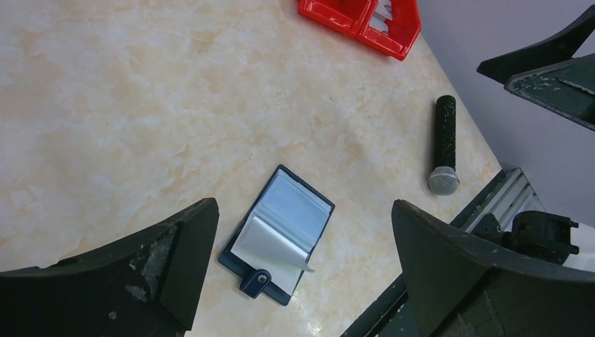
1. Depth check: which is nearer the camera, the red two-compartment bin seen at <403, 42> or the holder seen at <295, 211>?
the holder
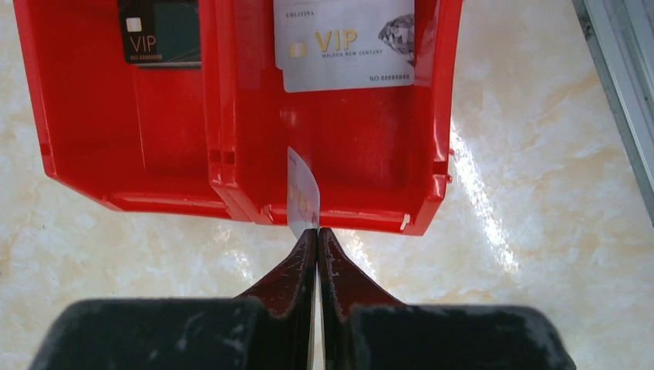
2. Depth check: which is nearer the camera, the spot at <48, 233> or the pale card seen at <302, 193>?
the pale card seen at <302, 193>
